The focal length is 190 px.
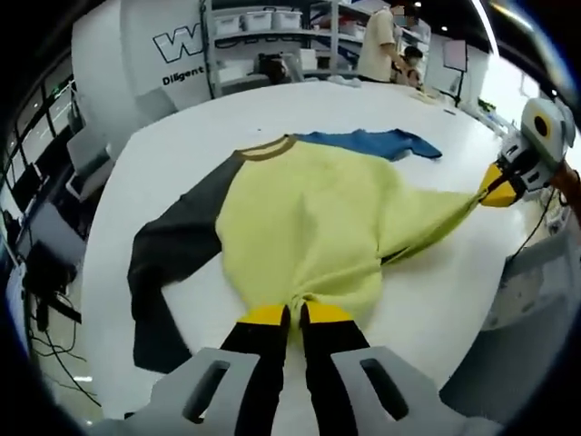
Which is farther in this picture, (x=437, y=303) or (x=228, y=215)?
(x=228, y=215)

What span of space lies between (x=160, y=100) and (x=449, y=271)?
221.2 centimetres

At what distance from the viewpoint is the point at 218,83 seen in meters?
1.473

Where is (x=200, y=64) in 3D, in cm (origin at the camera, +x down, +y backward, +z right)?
(-188.7, -159.3, -116.2)

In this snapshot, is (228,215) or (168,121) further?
(168,121)

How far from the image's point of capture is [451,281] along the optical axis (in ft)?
0.581

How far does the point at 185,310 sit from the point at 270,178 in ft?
0.749

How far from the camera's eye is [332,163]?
12.98 inches

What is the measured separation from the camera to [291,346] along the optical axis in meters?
0.148

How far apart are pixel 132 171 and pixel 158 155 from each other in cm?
8.9

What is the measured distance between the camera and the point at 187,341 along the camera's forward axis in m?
0.148

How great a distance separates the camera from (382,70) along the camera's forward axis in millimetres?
1084

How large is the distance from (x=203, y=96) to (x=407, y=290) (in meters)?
2.695

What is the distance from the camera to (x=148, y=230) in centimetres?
23.4

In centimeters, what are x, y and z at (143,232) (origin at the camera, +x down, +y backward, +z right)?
(2.2, -23.2, -23.4)

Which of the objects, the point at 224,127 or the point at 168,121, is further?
the point at 168,121

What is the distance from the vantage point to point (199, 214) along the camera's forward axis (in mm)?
257
